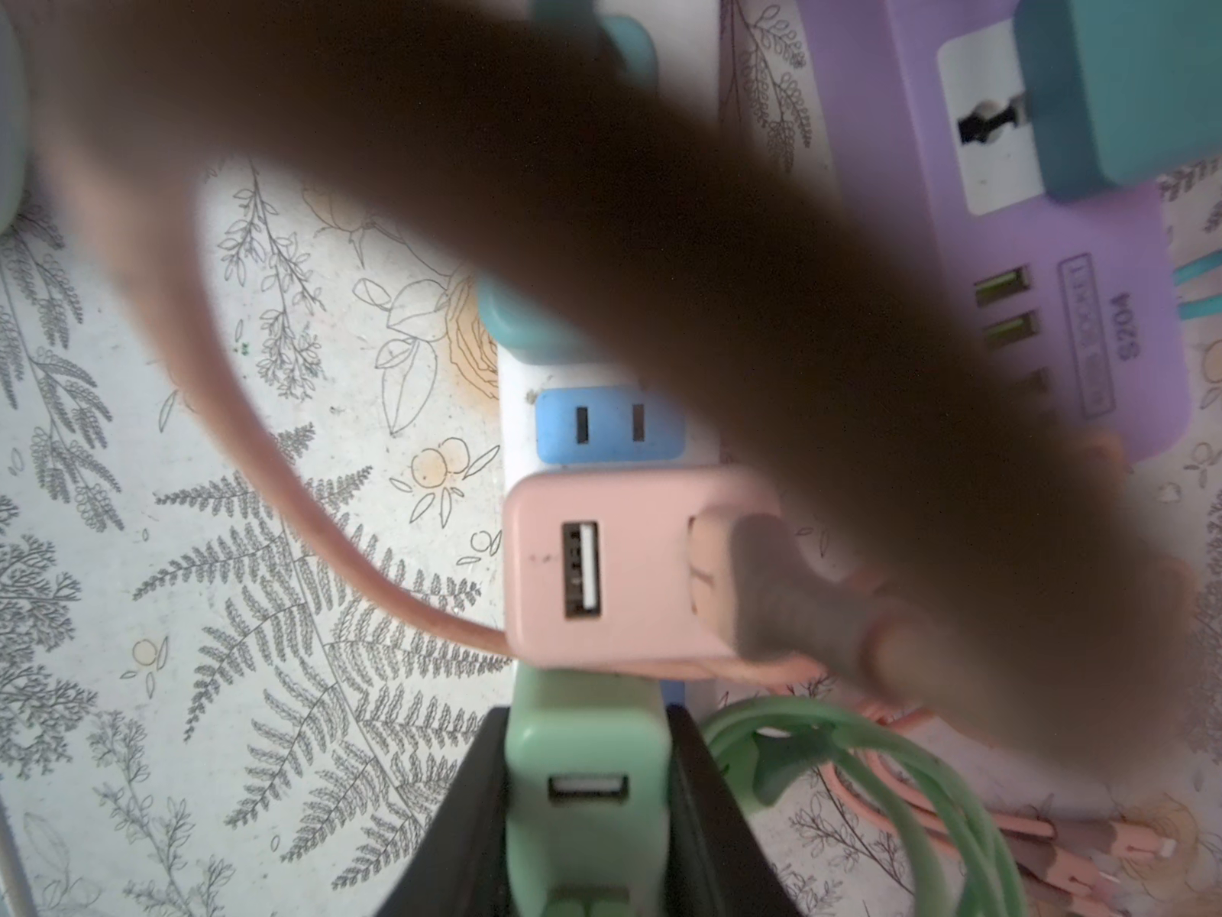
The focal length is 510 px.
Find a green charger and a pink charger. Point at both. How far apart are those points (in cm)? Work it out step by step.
Green charger: at (583, 766), depth ≈ 7.6 cm
Pink charger: at (619, 571), depth ≈ 7.2 cm
Difference across the image ≈ 2.8 cm
Depth difference = 7.6 − 7.2 = 0.4 cm
Distance = √(difference across the image² + depth difference²) = √(2.8² + 0.4²) = 2.8 cm
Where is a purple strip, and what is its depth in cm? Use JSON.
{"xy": [1134, 254], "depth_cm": 11.2}
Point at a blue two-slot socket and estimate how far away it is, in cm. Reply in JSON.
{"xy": [609, 425], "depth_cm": 11.6}
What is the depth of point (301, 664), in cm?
15.3
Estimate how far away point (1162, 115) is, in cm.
8.5
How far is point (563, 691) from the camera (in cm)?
8.2
